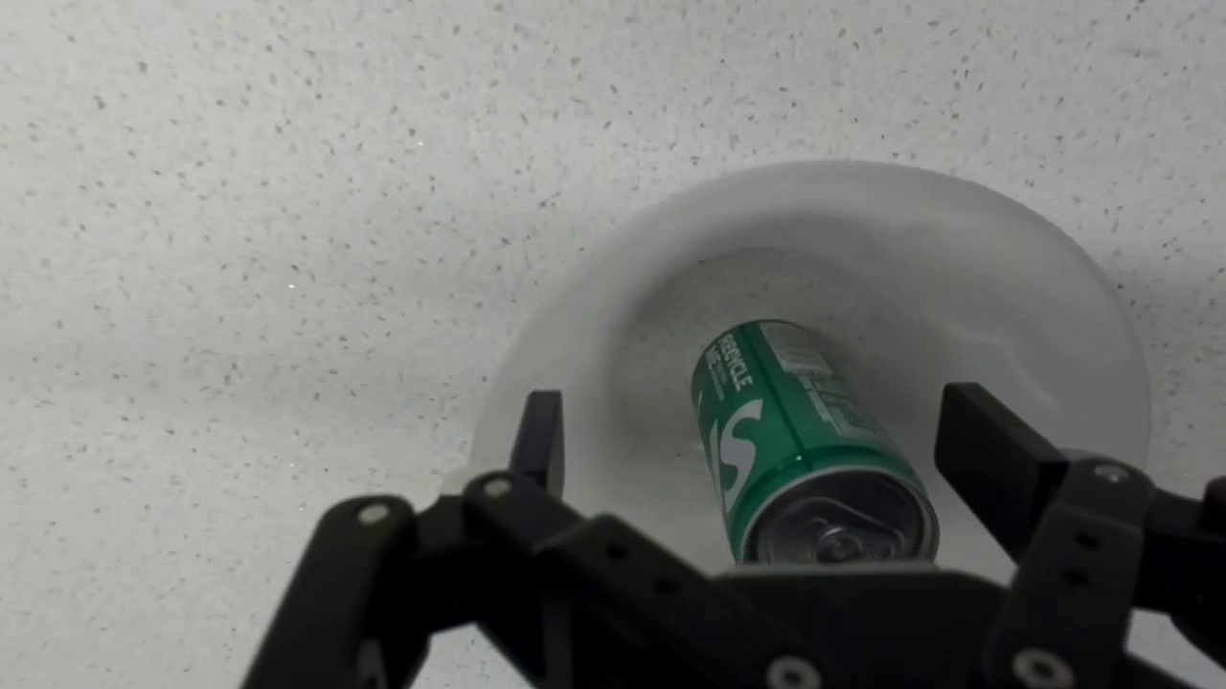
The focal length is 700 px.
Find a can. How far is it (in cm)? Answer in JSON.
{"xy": [819, 489], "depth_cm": 18.0}
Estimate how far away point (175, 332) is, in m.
0.27
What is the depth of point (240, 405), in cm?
28.7
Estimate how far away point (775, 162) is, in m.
0.26
